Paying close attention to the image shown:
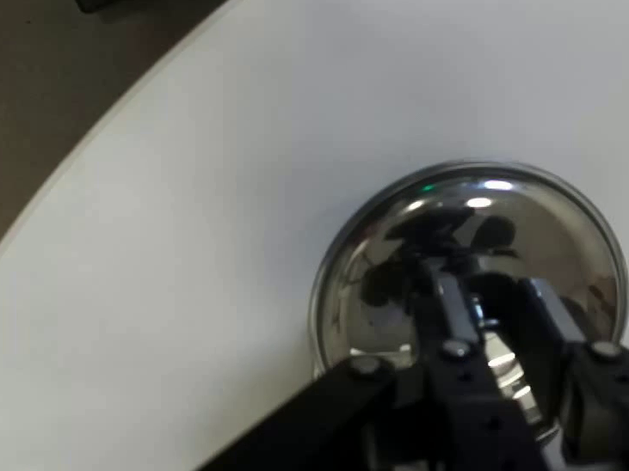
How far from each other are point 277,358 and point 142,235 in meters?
0.071

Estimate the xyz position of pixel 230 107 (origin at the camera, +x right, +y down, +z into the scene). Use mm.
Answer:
(-29, -45, 228)

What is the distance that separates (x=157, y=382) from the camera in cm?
25.5

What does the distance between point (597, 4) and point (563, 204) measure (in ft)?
0.294

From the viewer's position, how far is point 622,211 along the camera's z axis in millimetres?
245

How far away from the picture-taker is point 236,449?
0.320ft

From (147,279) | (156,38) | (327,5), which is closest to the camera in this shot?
(327,5)

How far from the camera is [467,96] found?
0.757 ft

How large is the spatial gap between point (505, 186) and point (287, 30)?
9.4cm

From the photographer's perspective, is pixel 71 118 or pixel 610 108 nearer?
pixel 610 108

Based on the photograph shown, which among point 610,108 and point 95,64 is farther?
point 95,64

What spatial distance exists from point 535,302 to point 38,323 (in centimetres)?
18.4

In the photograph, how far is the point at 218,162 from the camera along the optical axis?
23.3 cm

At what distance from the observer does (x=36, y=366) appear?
25.0cm

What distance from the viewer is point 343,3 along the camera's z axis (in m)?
0.220

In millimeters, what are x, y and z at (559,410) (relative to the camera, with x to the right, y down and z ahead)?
(52, 37, 129)

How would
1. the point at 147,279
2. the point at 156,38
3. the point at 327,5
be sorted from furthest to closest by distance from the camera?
the point at 156,38 → the point at 147,279 → the point at 327,5

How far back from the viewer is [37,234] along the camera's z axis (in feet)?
0.776

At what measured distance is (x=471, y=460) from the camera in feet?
0.290

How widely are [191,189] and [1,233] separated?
88.6 cm

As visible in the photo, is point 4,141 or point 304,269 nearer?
point 304,269

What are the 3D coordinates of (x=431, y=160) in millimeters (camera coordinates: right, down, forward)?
(44, -29, 236)

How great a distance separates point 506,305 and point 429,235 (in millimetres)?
32
